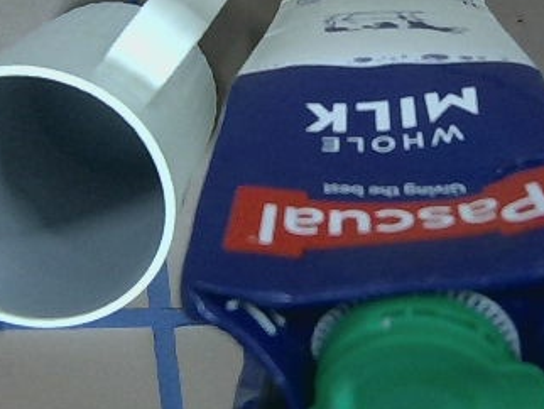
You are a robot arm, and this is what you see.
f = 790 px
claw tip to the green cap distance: 5.1 centimetres
